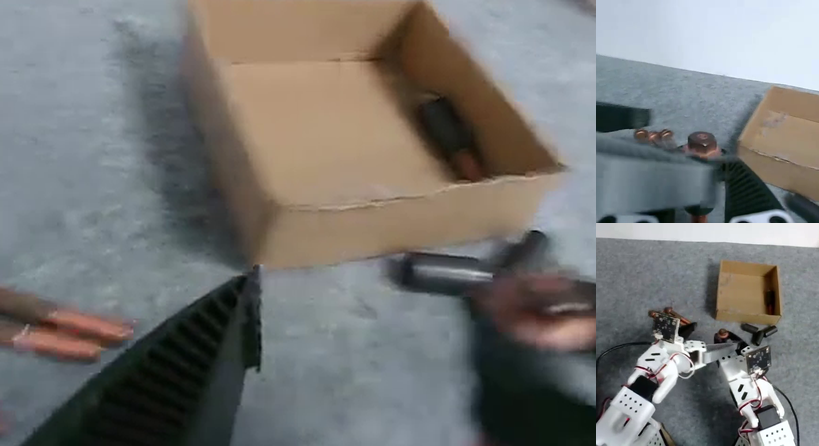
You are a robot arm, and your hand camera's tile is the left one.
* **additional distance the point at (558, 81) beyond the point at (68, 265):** 103 millimetres
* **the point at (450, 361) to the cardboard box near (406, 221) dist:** 54 millimetres
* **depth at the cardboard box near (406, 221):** 242 millimetres
